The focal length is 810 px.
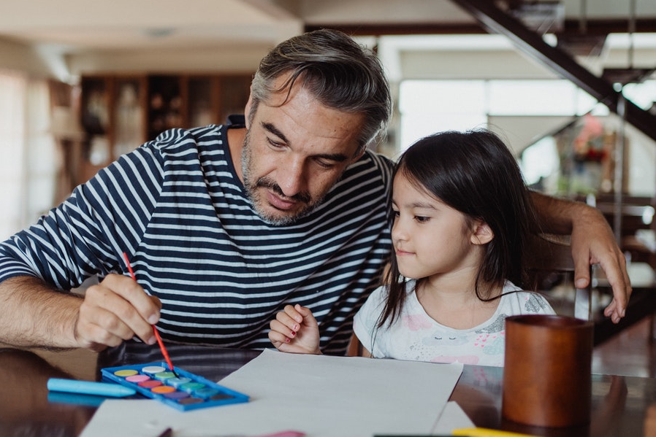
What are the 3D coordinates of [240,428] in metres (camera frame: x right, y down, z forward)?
(-0.09, 0.21, 0.80)

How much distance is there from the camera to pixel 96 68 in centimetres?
1027

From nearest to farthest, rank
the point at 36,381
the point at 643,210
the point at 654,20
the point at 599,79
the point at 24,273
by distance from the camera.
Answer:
the point at 36,381 → the point at 24,273 → the point at 599,79 → the point at 654,20 → the point at 643,210

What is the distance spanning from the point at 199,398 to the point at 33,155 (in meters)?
9.64

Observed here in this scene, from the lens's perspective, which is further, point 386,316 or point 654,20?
point 654,20

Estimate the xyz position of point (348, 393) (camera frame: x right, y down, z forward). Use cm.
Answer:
(2, 20, 94)

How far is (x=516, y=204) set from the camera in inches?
61.7

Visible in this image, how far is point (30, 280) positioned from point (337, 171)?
59 cm

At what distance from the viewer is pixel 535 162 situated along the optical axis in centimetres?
1100

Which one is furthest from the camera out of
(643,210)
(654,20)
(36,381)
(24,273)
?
(643,210)

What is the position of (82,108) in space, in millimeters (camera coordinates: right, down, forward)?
(-3052, -1373, 10195)

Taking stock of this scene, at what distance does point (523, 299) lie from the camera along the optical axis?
1547 millimetres

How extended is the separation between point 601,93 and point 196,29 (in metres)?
3.93

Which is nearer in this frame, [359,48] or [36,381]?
[36,381]

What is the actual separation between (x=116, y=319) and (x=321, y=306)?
65cm

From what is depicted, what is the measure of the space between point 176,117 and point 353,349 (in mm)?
8646

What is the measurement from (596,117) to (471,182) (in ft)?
31.6

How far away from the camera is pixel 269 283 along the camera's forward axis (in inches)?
62.7

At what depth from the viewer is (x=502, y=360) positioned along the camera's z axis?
1.45m

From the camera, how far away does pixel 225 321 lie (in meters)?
1.56

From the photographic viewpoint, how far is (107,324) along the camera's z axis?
1040 mm

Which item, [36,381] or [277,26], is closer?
[36,381]

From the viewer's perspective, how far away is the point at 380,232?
1.76 meters
